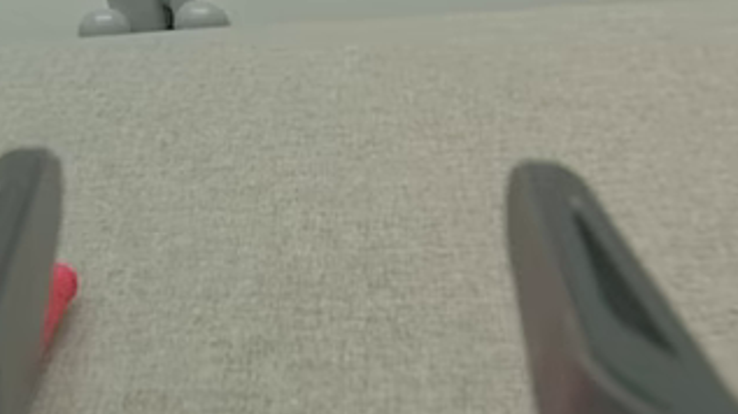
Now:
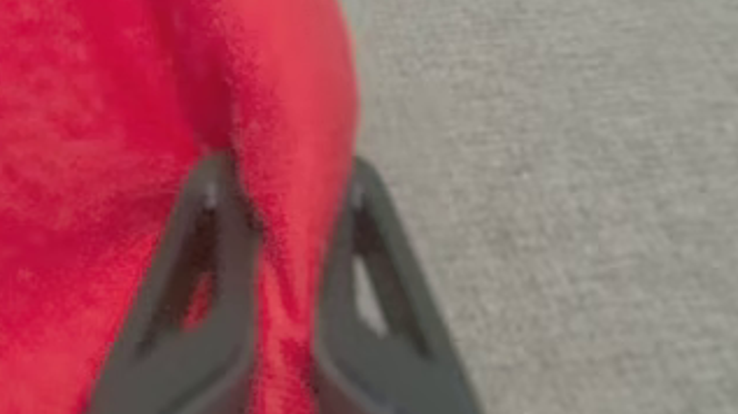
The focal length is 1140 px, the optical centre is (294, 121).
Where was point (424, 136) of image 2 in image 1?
out of view
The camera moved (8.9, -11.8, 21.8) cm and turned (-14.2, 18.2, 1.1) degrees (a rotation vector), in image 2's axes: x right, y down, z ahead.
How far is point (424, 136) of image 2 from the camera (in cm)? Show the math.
Same point in image 1: out of view, so can't triangulate
Depth by eye ≈ 20.0 cm
